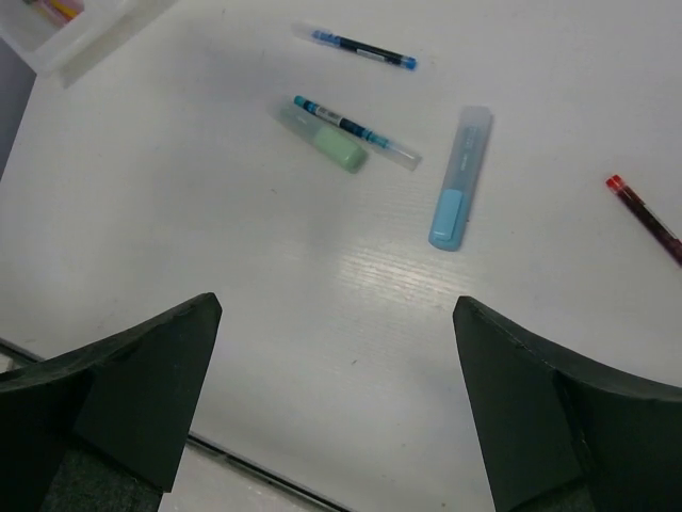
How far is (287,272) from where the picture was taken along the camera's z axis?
0.379m

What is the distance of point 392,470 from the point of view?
0.317m

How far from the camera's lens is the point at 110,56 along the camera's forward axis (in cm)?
52.7

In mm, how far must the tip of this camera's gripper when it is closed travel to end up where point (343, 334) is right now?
207

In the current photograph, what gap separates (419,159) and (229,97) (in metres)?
0.224

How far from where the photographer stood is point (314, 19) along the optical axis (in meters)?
0.422

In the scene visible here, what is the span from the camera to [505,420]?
0.101m

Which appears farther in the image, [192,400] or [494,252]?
[494,252]

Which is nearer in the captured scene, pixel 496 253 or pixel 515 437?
pixel 515 437

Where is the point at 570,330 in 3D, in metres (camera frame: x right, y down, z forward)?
(0.155, 0.054, 0.292)

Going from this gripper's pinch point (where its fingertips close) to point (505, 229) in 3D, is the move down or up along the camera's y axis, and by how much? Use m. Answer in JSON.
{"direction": "up", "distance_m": 0.037}

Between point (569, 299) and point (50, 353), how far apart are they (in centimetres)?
53.1

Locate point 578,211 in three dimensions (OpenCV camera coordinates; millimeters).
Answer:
(166, -30, 304)

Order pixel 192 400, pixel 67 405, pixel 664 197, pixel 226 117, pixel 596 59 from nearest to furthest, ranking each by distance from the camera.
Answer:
1. pixel 67 405
2. pixel 192 400
3. pixel 664 197
4. pixel 596 59
5. pixel 226 117

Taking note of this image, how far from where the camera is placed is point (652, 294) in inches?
10.96

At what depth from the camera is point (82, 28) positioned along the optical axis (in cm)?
49.4

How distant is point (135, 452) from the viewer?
0.311ft

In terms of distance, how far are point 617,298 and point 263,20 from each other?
0.426m

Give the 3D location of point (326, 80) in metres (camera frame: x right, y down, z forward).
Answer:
(-0.023, -0.166, 0.402)

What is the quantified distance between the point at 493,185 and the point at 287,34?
269 millimetres

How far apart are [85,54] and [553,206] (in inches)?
22.58

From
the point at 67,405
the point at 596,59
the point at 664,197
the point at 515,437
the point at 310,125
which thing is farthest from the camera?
the point at 310,125

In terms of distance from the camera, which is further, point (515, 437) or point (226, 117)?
point (226, 117)

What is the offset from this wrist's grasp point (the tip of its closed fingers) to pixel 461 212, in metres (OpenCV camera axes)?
(0.092, -0.050, 0.174)

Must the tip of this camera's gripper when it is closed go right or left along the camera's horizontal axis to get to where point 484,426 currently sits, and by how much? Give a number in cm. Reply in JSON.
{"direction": "right", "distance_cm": 4.3}

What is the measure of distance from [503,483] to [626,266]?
24.5 cm

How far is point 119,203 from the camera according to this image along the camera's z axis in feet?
1.547
